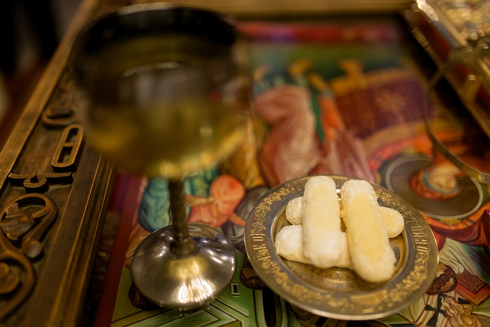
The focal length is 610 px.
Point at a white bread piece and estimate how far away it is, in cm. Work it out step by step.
Pixel: (366, 232)
Endpoints: (352, 179), (379, 281)
Span in the image = sqrt((379 - 352)^2 + (281 - 179)^2) = 106 px
Physical span ≈ 7.1 cm
Depth = focal length * physical span / span in the image = 610 * 7.1 / 106 = 40.9 cm
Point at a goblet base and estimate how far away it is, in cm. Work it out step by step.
Pixel: (184, 269)
Endpoints: (132, 277), (236, 258)
Span in the image = sqrt((236 - 132)^2 + (277 - 258)^2) = 106 px
Physical span ≈ 7.5 cm
Depth = focal length * physical span / span in the image = 610 * 7.5 / 106 = 43.2 cm
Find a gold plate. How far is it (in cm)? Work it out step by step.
Pixel: (336, 280)
Endpoints: (246, 244), (433, 278)
Span in the image = sqrt((433 - 246)^2 + (278 - 244)^2) = 190 px
Physical span ≈ 12.9 cm
Depth = focal length * physical span / span in the image = 610 * 12.9 / 190 = 41.4 cm
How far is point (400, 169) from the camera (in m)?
0.571
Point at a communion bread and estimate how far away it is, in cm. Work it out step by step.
Pixel: (386, 214)
Endpoints: (286, 209), (404, 223)
Span in the image = sqrt((404 - 286)^2 + (223 - 209)^2) = 119 px
Physical span ≈ 8.7 cm
Depth = focal length * physical span / span in the image = 610 * 8.7 / 119 = 44.6 cm
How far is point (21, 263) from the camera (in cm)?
41.5
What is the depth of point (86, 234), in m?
0.444
